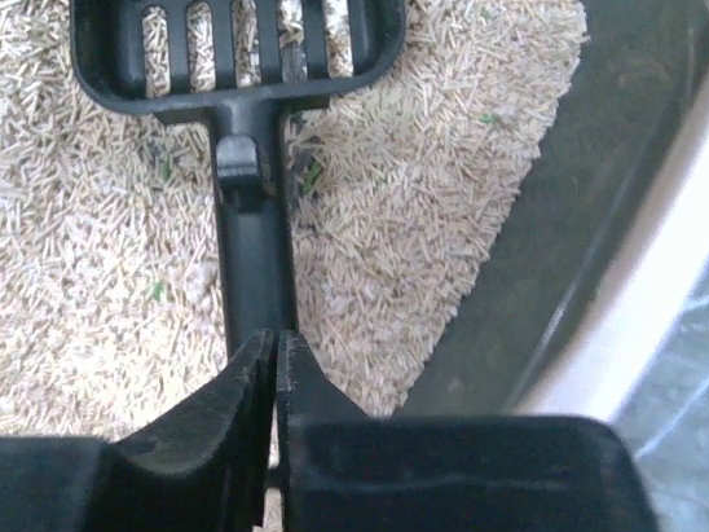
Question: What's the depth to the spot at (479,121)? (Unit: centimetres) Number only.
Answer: 21.0

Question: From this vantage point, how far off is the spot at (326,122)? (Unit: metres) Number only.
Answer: 0.203

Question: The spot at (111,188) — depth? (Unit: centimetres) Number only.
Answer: 18.8

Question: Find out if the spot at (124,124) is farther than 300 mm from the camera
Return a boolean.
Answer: False

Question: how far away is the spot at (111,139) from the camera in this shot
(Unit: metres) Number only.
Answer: 0.188

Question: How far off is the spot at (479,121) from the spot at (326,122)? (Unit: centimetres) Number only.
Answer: 5.6

